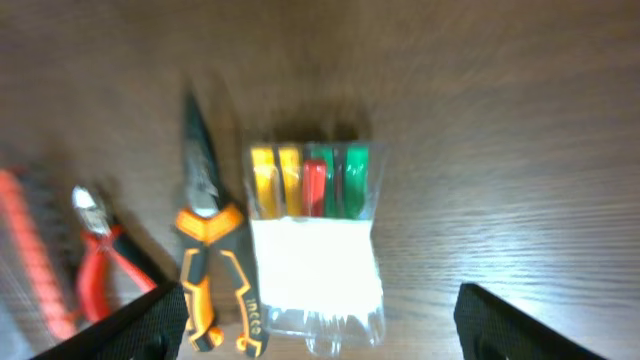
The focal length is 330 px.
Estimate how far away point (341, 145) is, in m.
0.166
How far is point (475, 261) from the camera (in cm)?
18.4
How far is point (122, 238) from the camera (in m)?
0.209
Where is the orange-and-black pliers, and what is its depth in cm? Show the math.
Location: (212, 225)
Endpoints: (178, 232), (245, 221)
Size in pixels = √((245 − 178)² + (232 − 221)²) = 68 px
True size ≈ 3.9 cm
Depth = focal length × true size ÷ size in pixels = 330 × 3.9 ÷ 68 = 18.9 cm
